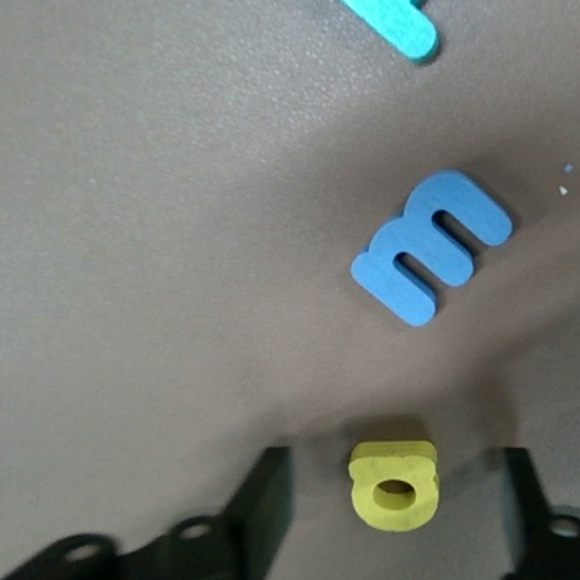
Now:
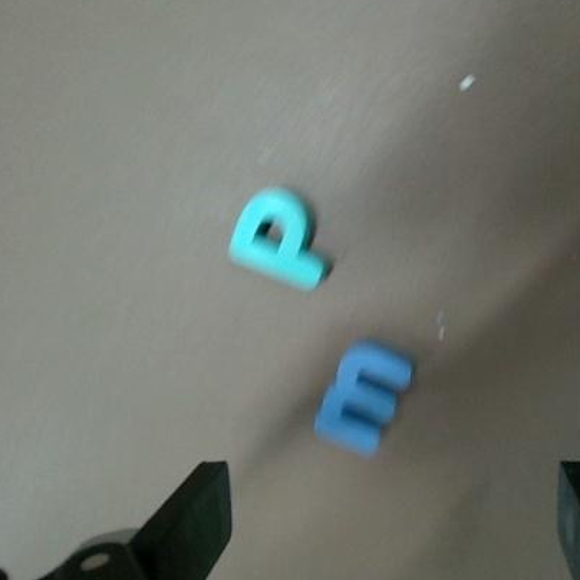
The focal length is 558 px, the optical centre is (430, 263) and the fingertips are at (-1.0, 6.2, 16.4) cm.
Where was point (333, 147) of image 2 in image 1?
out of view
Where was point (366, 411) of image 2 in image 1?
[427, 268]
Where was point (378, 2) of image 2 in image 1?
out of view
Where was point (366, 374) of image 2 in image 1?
[445, 217]
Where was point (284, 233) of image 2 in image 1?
out of view
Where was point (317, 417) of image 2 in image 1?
[361, 254]
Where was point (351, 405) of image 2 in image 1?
[409, 253]
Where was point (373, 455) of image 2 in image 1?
[414, 331]
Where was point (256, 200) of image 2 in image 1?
out of view
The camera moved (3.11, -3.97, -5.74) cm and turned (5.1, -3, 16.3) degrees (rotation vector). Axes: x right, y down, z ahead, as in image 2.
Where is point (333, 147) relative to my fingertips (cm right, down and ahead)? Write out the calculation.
In image 1: out of view, so can't triangulate
Depth by eye ~ 18.2 cm
Right of the camera = (x - centre x) * depth / focal length = (333 - 430) * 18.2 / 558 = -3.2 cm
Down from the camera = (y - centre y) * depth / focal length = (147 - 263) * 18.2 / 558 = -3.8 cm
Offset = (right, down, depth) - fingertips = (-3.2, -3.8, 18.2) - (-1.0, 6.2, 16.4) = (-2.2, -10.0, 1.8) cm
Between the fingers? no
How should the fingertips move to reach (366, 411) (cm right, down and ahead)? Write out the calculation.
In image 1: (427, 268)
Lens distortion: small
Corrected for the turn = (427, 268) rotated by (-5.1, 3, -16.3) degrees = (465, 314)
Parallax in x = 465 - 366 = 99 px
Pixels from centre = 465 - 430 = 35 px
Depth = (focal length * move right - pixels from centre * move ahead) / parallax = (558 * 3.11 - 35 * (-5.74)) / 99 = (1735.38 - (-200.9)) / 99 = 1936.28 / 99 = 19.6 cm
Right of the camera = (x - centre x) * depth / focal length = (366 - 430) * 19.6 / 558 = -2.2 cm
Down from the camera = (y - centre y) * depth / focal length = (411 - 263) * 19.6 / 558 = 5.2 cm
Offset = (right, down, depth) - fingertips = (-2.2, 5.2, 19.6) - (-1.0, 6.2, 16.4) = (-1.2, -1.0, 3.2) cm
Between the fingers? no
